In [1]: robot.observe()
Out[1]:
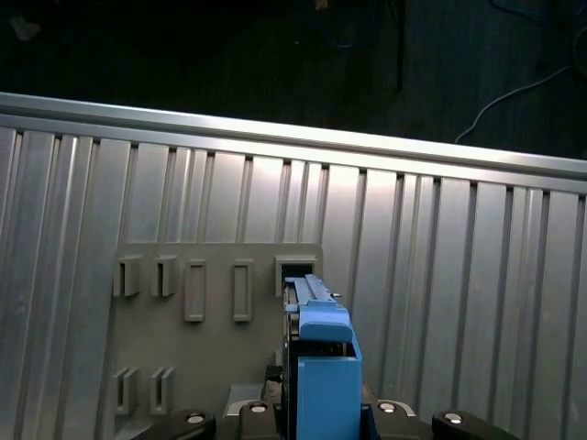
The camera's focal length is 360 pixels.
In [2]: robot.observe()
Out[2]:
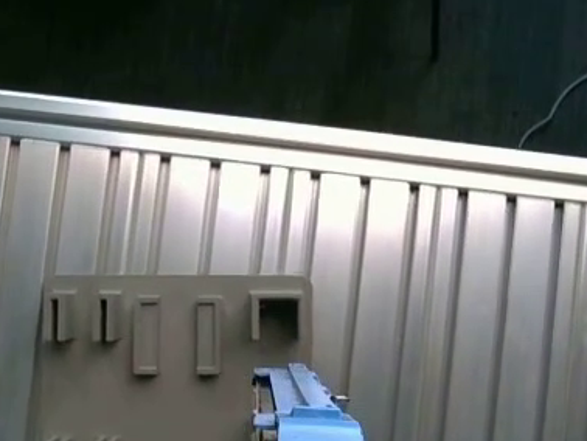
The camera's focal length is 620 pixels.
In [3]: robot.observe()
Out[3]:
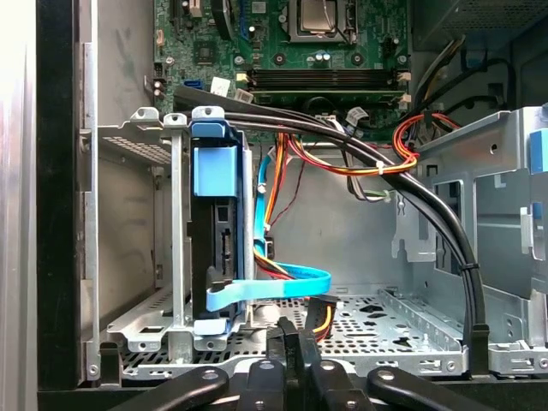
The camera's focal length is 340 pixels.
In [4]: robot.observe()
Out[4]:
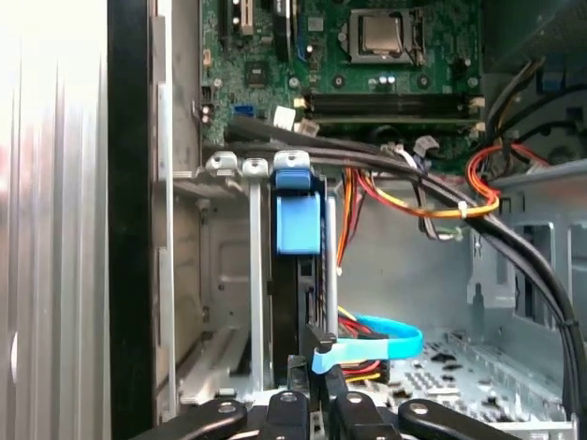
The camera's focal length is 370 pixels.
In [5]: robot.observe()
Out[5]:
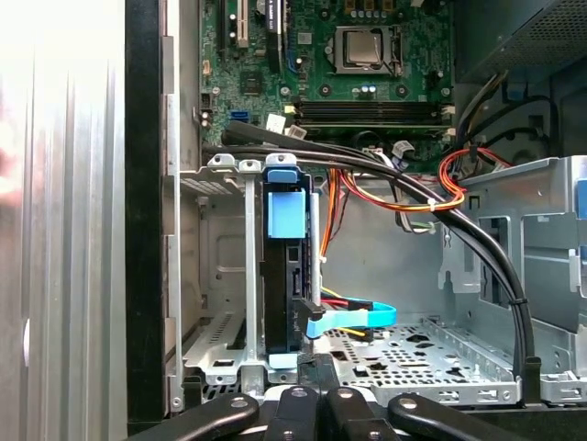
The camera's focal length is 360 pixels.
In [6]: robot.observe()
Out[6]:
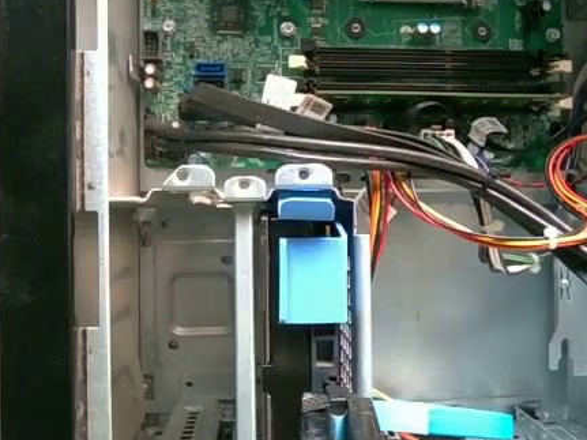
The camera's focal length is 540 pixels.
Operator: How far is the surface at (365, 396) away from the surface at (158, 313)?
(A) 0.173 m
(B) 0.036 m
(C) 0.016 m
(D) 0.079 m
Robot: (A) 0.173 m
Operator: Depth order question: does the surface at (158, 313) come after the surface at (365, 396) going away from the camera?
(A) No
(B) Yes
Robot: (B) Yes
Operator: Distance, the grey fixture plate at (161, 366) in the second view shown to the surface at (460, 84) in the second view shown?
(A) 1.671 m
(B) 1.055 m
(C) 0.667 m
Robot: (B) 1.055 m
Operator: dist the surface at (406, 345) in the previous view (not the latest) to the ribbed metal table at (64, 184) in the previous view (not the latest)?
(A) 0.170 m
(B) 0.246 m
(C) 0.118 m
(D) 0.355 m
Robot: (D) 0.355 m
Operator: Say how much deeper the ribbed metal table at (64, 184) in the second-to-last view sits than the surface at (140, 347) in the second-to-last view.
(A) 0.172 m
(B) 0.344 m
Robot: (A) 0.172 m
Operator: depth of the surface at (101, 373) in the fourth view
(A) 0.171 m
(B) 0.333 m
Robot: (B) 0.333 m
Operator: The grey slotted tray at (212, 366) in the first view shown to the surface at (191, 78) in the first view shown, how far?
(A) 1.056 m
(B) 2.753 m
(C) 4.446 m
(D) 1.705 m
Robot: (A) 1.056 m
